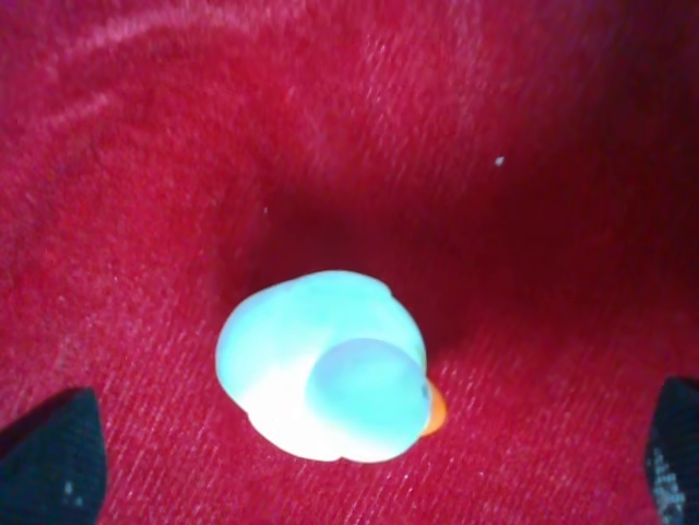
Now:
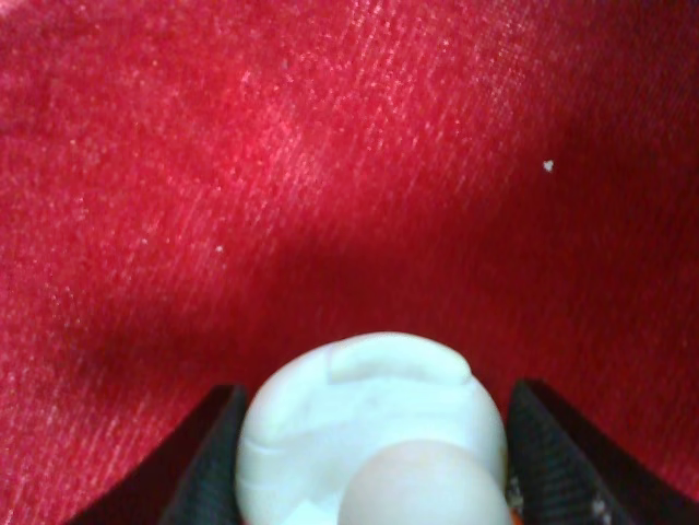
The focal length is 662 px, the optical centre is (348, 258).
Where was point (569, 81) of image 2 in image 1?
[515, 103]
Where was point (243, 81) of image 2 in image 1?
[289, 94]
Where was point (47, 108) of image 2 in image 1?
[151, 105]
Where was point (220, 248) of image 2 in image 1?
[265, 211]
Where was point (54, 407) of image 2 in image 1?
[141, 320]
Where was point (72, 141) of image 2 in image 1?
[168, 129]
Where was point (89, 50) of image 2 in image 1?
[183, 69]
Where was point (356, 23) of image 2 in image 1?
[368, 57]
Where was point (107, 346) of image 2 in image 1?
[182, 277]
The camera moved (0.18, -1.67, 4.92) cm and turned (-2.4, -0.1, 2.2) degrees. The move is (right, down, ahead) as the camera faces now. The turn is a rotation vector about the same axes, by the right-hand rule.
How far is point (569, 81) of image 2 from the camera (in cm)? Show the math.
Same point in image 1: (515, 103)
Lens distortion: small
Without the rotation = (515, 103) rotated by (2.4, 0.1, -2.2) degrees = (511, 67)
Shift in x = 511 - 569 = -58 px
Pixels from centre = 511 - 348 = 163 px
Depth = (focal length × move right - pixels from centre × move ahead) / shift = (662 × 0.18 - 163 × 4.92) / (-58) = (119.16 - 801.96) / (-58) = -682.8 / (-58) = 11.8 cm
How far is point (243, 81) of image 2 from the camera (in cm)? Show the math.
Same point in image 1: (289, 94)
Lens distortion: small
Without the rotation = (289, 94) rotated by (2.4, 0.1, -2.2) degrees = (283, 67)
Shift in x = 283 - 243 = 40 px
Pixels from centre = 283 - 348 = -65 px
Depth = (focal length × move right - pixels from centre × move ahead) / shift = (662 × 0.18 - (-65) × 4.92) / 40 = (119.16 - (-319.8)) / 40 = 438.96 / 40 = 11.0 cm
